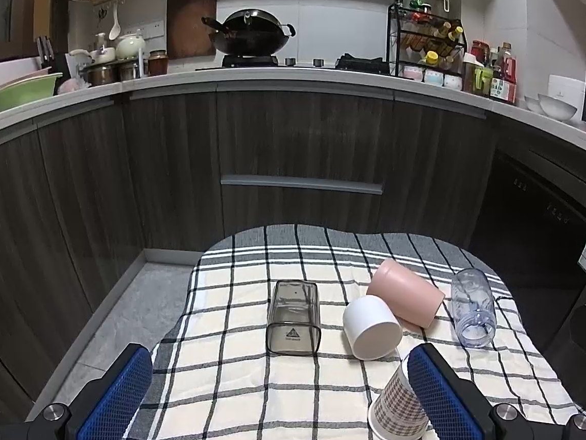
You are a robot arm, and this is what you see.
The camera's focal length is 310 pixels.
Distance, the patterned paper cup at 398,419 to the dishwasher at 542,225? around 761 millimeters
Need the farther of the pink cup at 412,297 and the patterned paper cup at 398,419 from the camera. the pink cup
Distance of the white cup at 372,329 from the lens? around 355 millimeters
